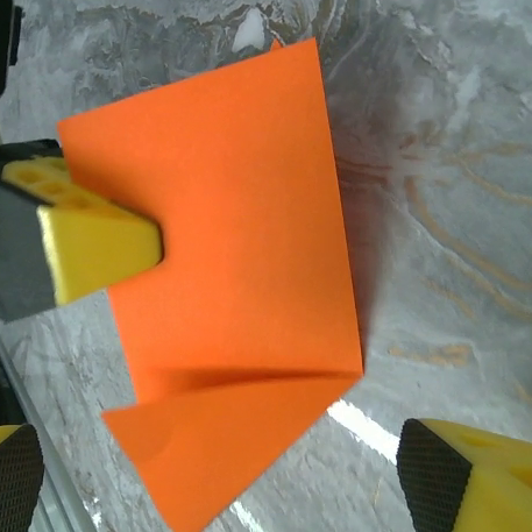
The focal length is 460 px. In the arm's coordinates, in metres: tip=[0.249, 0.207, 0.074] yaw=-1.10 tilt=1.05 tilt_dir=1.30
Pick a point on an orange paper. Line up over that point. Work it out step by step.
Orange paper: at (225, 260)
Spot straight below the gripper: (391, 415)
Gap right in the picture ≈ -0.035 m
Gap up in the picture ≈ 0.048 m
Picture right, in the arm's axes = (cos(yaw), sin(yaw)) = (cos(-1.10), sin(-1.10)) = (0.454, -0.891)
Picture up, in the arm's axes = (-sin(yaw), cos(yaw)) = (0.891, 0.454)
Move = gap right × picture right + gap up × picture up = -0.035 × (0.454, -0.891) + 0.048 × (0.891, 0.454) = (0.027, 0.053) m
New position = tip + move = (0.249, 0.207) + (0.027, 0.053) = (0.276, 0.260) m
Distance to move = √(0.027² + 0.053²) = 0.059 m
Lined up before moving (within 0.02 m)? 0.059 ≥ 0.02, so no
